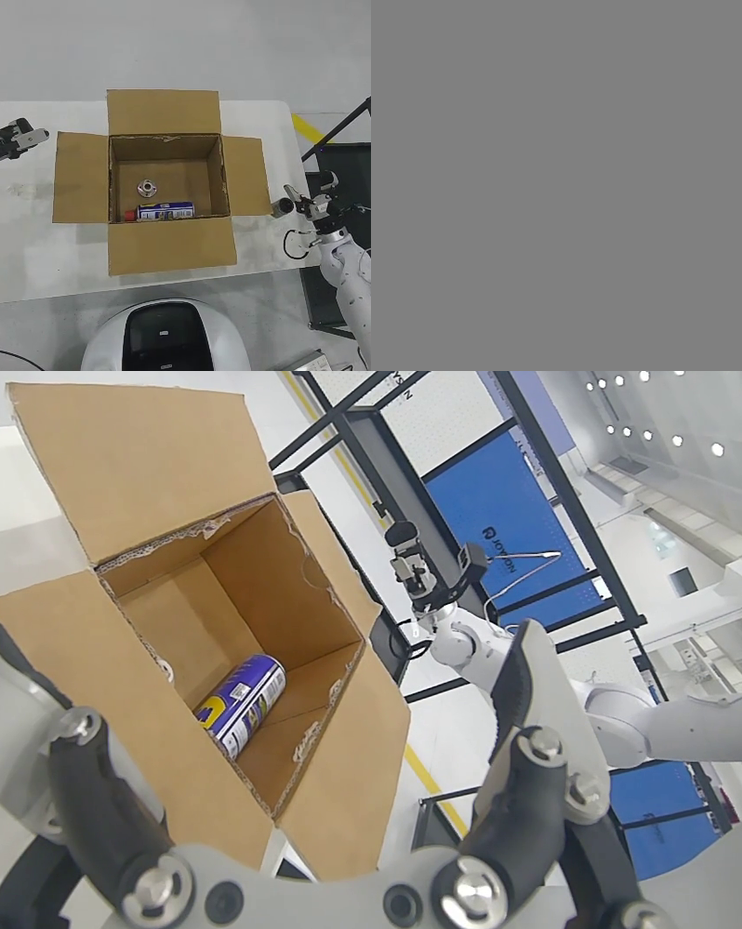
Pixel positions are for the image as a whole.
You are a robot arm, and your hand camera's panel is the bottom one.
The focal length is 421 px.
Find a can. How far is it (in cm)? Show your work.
Pixel: (240, 704)
Endpoints: (223, 681), (263, 719)
Span in pixels = √((263 − 223)² + (719 − 681)²) = 55 px
Actual span ≈ 6.3 cm
Depth = focal length × actual span / span in pixels = 421 × 6.3 / 55 = 48.2 cm
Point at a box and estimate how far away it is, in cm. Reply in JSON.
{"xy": [157, 486], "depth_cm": 34.3}
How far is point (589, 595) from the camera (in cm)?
304.7
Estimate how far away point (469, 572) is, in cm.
67.3
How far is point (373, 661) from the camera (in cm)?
55.0
